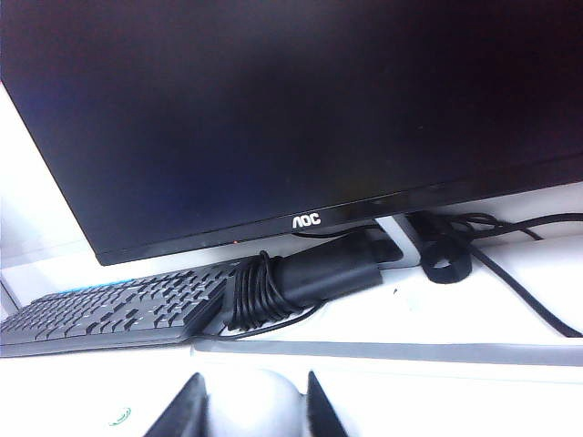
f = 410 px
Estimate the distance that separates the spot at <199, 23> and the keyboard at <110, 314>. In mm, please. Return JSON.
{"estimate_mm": 344}
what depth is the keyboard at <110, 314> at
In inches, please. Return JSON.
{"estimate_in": 18.6}
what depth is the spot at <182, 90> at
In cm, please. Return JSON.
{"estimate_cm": 30.6}
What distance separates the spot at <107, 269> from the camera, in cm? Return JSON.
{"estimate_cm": 60.8}
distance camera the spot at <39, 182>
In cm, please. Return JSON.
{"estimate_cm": 61.5}
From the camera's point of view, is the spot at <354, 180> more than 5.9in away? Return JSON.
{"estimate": true}
